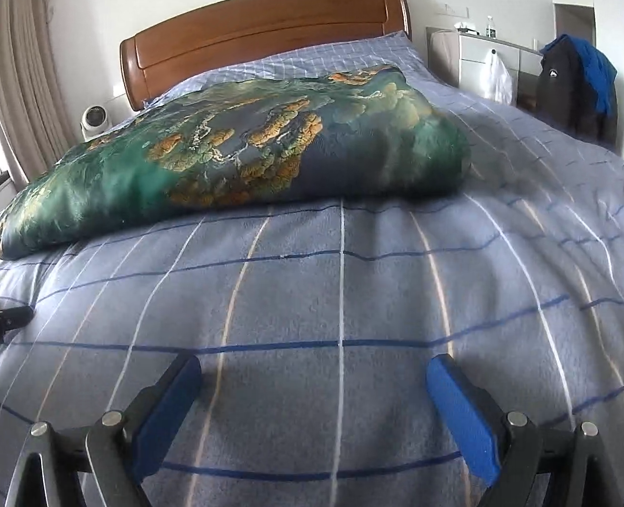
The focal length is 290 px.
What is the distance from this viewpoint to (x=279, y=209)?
0.24 meters

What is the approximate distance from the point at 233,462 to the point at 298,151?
7.61 inches

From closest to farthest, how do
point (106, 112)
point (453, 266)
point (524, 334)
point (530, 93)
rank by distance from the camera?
point (524, 334), point (453, 266), point (530, 93), point (106, 112)

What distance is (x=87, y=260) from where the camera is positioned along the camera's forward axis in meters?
0.23

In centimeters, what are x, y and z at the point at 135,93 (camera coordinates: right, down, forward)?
(-116.6, -109.0, 149.6)

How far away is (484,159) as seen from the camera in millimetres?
255

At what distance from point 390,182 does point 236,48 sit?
1.76m

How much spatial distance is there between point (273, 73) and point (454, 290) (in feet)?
4.68

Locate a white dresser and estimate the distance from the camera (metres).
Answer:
[476, 73], 1.203 metres

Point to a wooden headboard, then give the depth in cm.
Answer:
(261, 37), 138.4 cm

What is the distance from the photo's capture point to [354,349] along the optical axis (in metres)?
0.14

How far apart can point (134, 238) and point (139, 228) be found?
0.053ft

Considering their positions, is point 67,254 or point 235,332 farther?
point 67,254

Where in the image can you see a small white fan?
[96, 120]

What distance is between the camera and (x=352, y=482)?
8.6cm

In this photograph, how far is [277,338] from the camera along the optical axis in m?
0.14

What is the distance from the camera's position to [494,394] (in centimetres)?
10.3

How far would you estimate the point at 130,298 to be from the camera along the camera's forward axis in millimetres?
178

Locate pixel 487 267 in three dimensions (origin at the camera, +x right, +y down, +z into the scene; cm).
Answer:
(11.2, 0.8, 16.5)

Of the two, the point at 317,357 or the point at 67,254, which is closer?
the point at 317,357
